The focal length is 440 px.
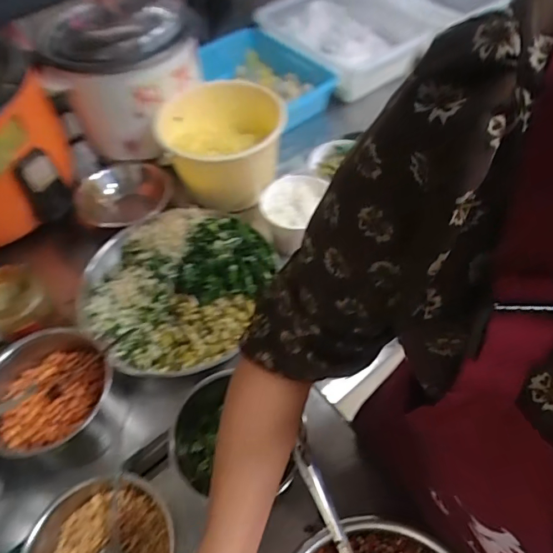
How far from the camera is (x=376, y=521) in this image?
0.464 m

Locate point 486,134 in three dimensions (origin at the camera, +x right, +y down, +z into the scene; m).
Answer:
(0.079, -0.054, 0.167)

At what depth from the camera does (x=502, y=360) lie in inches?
7.97

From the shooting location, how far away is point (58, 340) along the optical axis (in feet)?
1.966

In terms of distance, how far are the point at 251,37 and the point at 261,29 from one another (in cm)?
3.9

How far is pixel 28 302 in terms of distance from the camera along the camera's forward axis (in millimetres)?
588

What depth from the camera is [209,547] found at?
0.373 meters

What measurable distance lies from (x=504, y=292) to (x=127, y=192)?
0.777 meters

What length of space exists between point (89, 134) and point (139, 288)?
0.387 metres

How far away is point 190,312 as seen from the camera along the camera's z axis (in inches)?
25.33

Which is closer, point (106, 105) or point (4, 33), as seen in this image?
point (106, 105)

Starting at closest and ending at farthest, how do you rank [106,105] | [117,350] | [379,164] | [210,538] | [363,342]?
1. [379,164]
2. [363,342]
3. [210,538]
4. [117,350]
5. [106,105]

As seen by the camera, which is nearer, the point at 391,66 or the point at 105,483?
the point at 105,483

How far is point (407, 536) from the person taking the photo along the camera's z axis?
18.11 inches

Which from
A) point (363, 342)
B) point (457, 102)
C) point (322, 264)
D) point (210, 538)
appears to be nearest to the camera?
point (457, 102)

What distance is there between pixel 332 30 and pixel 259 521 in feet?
3.734

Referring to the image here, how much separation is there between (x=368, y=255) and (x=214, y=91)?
653 millimetres

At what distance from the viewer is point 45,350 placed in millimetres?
593

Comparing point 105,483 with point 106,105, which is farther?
point 106,105

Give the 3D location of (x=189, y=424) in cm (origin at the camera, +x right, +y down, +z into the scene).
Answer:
(-11.8, 20.1, 60.0)

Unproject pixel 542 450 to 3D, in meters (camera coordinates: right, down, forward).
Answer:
(0.130, 0.085, 0.216)

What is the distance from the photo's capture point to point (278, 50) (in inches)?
41.86

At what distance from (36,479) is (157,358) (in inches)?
8.26
